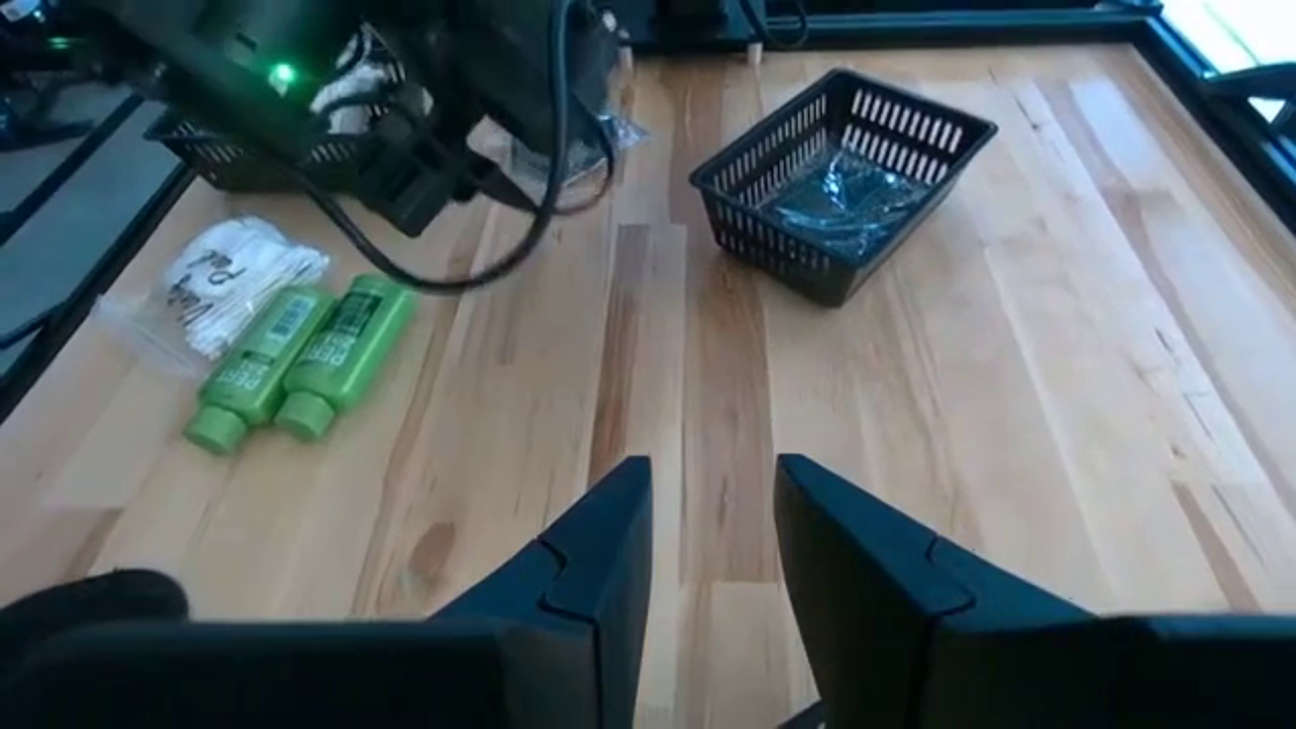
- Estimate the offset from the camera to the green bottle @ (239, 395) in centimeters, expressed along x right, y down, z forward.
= -20.6, 1.5, 31.8
